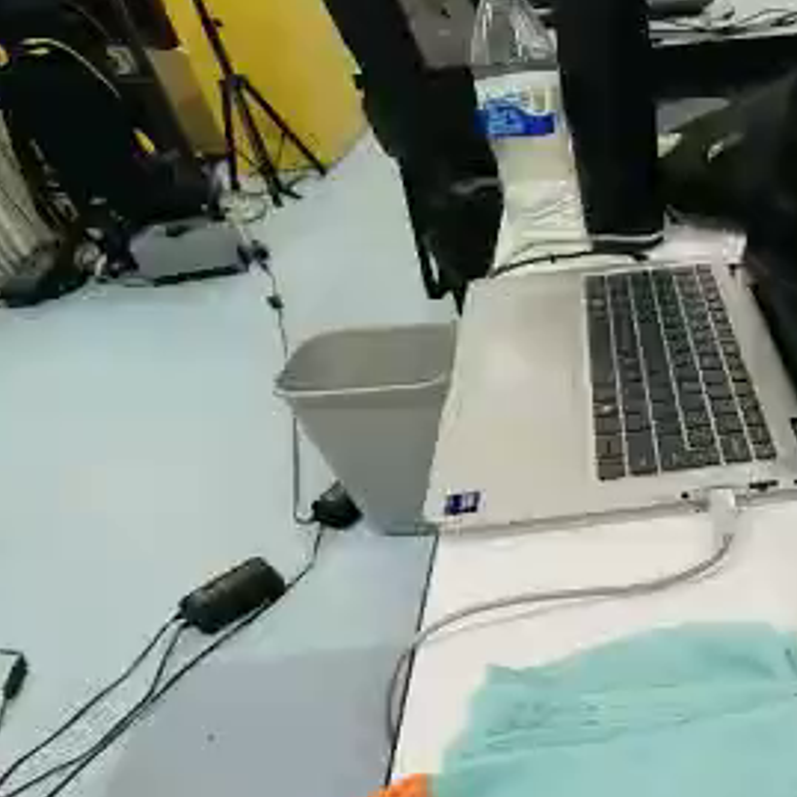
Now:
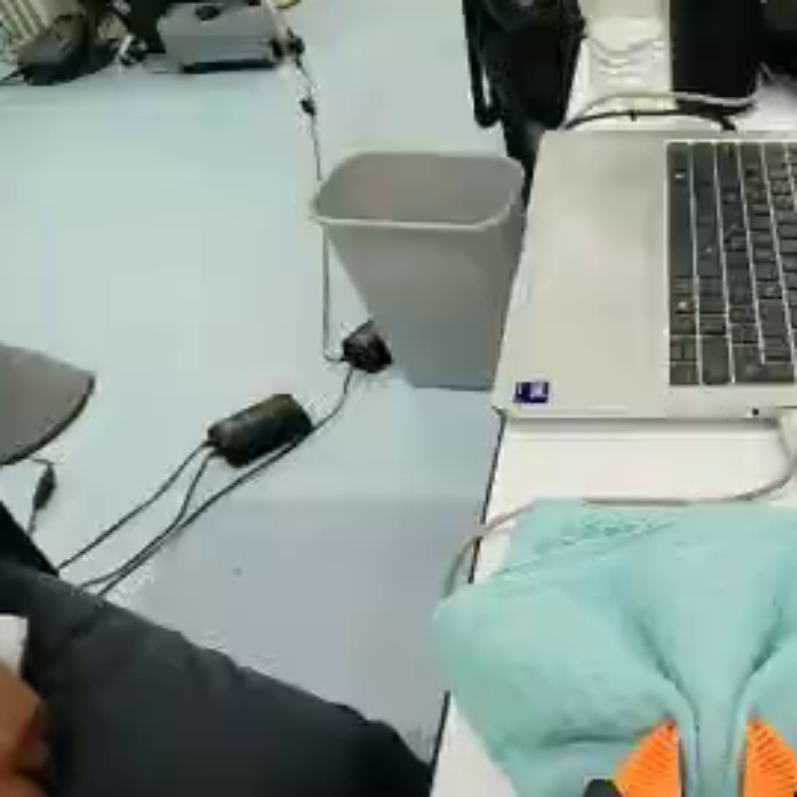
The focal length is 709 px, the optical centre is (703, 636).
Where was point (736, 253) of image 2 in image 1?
[655, 360]
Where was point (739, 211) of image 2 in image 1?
[655, 325]
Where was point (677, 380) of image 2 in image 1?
[605, 475]
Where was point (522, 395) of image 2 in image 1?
[453, 507]
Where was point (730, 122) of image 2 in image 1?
[642, 255]
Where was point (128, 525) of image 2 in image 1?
[100, 704]
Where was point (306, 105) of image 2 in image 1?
[273, 301]
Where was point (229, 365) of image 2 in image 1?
[198, 542]
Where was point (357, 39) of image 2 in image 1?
[318, 242]
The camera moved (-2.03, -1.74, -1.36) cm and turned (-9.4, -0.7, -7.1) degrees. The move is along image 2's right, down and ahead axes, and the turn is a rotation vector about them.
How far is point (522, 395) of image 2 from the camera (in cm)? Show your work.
Same point in image 1: (453, 507)
Lens distortion: small
Without the rotation = (453, 507) rotated by (9.4, 0.7, 7.1) degrees = (477, 352)
Shift in x = 477 − 522 = -45 px
Pixels from centre = 477 − 703 = -226 px
Depth = (focal length × move right − pixels from centre × move ahead) / shift = (709 × (-2.03) − (-226) × (-1.36)) / (-45) = (-1439.27 − 307.36) / (-45) = -1746.63 / (-45) = 38.8 cm
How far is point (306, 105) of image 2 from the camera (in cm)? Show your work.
Same point in image 1: (273, 301)
Lens distortion: too large to triangulate
Depth by eye ≈ 226.4 cm
